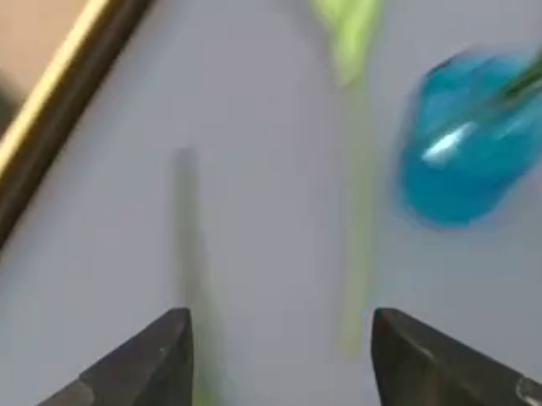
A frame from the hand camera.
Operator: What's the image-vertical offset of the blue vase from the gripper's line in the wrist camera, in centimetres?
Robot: Up 1.9cm.
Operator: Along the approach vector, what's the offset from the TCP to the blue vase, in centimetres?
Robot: 13.6cm.
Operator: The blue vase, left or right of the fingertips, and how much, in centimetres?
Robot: Right 9.3cm.
